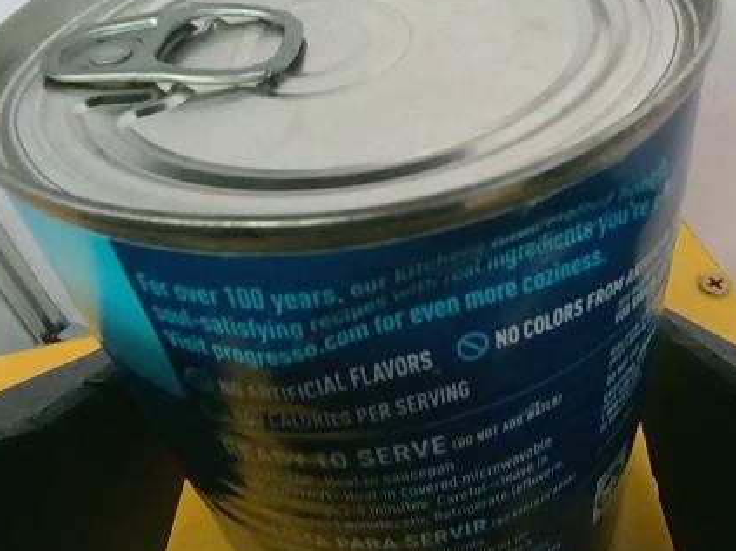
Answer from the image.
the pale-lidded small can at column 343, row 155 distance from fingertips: 9.3 centimetres
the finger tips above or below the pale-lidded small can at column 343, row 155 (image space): below
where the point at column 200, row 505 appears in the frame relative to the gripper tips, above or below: below
